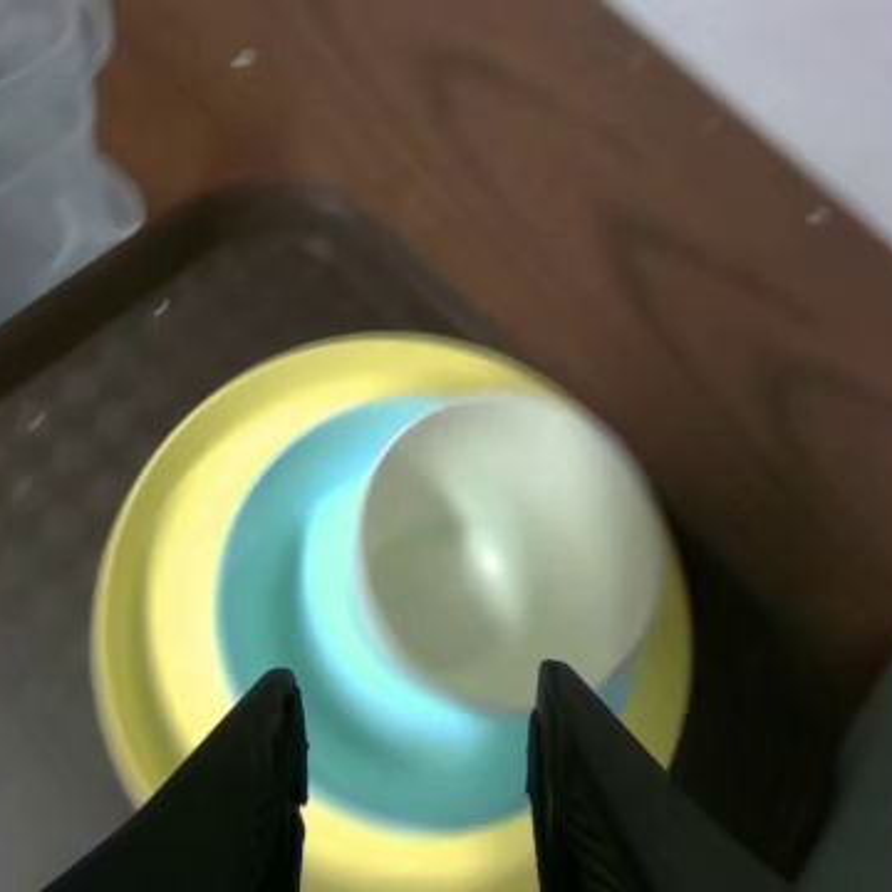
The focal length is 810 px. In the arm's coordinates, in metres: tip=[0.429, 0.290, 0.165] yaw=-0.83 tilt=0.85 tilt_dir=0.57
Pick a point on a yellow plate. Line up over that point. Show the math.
Yellow plate: at (164, 692)
Going straight down, the gripper lands at: (304, 766)
Offset right in the picture ≈ -0.043 m
Offset up in the picture ≈ 0.021 m
Picture right, in the arm's axes = (cos(yaw), sin(yaw)) = (cos(-0.83), sin(-0.83)) = (0.675, -0.738)
Picture up, in the arm's axes = (-sin(yaw), cos(yaw)) = (0.738, 0.675)
Move = offset right * picture right + offset up * picture up = -0.043 * (0.675, -0.738) + 0.021 * (0.738, 0.675) = (-0.014, 0.046) m
Goal = tip + move = (0.429, 0.290) + (-0.014, 0.046) = (0.415, 0.336) m
Distance to move = sqrt((-0.014)^2 + 0.046^2) = 0.048 m
Lined up to begin with (within 0.02 m)? 0.048 >= 0.02, so no
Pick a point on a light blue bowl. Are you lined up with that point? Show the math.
Light blue bowl: at (417, 756)
Going straight down, the gripper lands at: (304, 766)
Offset right in the picture ≈ 0.031 m
Offset up in the picture ≈ 0.003 m
Picture right, in the arm's axes = (cos(yaw), sin(yaw)) = (cos(-0.83), sin(-0.83)) = (0.675, -0.738)
Picture up, in the arm's axes = (-sin(yaw), cos(yaw)) = (0.738, 0.675)
Move = offset right * picture right + offset up * picture up = 0.031 * (0.675, -0.738) + 0.003 * (0.738, 0.675) = (0.023, -0.021) m
Goal = tip + move = (0.429, 0.290) + (0.023, -0.021) = (0.452, 0.269) m
Distance to move = sqrt(0.023^2 + (-0.021)^2) = 0.031 m
Lined up (within 0.02 m)? 0.031 >= 0.02, so no
